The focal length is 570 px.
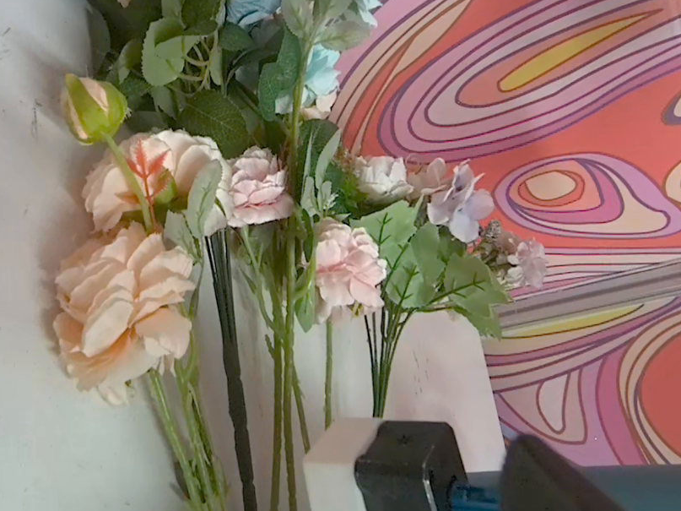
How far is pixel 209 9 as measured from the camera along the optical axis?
0.27 metres

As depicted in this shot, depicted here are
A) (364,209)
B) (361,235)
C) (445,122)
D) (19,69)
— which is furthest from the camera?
(445,122)

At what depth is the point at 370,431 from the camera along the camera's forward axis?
0.22 metres

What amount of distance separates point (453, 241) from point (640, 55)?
12.22 inches

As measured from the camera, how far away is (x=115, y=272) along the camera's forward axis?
23.1cm

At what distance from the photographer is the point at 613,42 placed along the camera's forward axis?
0.59m

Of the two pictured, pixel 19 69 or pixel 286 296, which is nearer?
pixel 19 69

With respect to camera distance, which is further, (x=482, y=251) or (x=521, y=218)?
(x=521, y=218)

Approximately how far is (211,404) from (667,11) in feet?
1.75

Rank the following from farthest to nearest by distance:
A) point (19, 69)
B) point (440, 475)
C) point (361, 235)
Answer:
point (361, 235) > point (19, 69) > point (440, 475)

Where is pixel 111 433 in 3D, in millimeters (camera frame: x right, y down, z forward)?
(-105, 75, 258)

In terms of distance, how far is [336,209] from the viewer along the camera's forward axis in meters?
0.42

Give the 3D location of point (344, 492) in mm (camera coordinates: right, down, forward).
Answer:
(-2, 70, 203)

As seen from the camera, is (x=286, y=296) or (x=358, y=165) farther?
(x=358, y=165)

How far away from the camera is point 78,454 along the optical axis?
0.785ft

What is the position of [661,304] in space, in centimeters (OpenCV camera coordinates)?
(44.3, 5.2, 94.6)

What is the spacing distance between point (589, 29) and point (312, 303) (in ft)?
1.32

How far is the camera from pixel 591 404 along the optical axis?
93.3 cm

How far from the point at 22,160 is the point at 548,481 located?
0.24 metres

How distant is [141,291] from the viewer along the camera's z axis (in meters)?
0.24

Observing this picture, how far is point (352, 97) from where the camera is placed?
0.61 m

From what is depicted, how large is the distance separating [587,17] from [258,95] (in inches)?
15.33

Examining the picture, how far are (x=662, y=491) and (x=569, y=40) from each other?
1.197ft
